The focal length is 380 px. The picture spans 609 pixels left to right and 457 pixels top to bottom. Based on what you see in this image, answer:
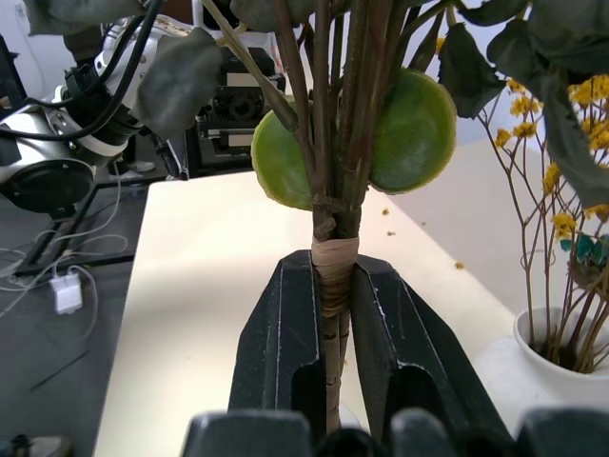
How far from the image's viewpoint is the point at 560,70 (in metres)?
0.080

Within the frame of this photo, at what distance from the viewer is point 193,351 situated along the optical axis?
0.359 meters

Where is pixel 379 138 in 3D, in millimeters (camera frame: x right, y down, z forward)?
(18, -20, 84)

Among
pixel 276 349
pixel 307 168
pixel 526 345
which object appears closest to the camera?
pixel 276 349

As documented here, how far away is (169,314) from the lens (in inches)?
15.83

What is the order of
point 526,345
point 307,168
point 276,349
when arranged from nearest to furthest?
point 276,349 → point 307,168 → point 526,345

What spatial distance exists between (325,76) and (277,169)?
24 millimetres

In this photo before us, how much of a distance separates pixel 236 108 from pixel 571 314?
22.9cm

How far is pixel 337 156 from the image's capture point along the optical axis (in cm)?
8.4

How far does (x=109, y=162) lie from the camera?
0.341 m

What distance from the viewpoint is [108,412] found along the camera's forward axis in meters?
0.308

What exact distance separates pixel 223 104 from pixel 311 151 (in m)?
0.159

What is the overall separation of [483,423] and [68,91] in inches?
13.52

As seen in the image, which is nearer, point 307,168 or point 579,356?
point 307,168

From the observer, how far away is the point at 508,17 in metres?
0.082

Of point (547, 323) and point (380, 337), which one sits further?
point (547, 323)

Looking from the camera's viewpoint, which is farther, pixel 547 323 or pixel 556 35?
pixel 547 323

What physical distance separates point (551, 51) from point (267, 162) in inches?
2.58

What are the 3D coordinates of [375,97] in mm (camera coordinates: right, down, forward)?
(16, -27, 78)

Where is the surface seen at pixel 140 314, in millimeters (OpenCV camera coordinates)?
(-171, 94, 403)

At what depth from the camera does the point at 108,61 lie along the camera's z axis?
276 millimetres

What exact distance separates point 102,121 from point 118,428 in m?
0.237

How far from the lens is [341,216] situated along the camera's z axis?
0.284 feet
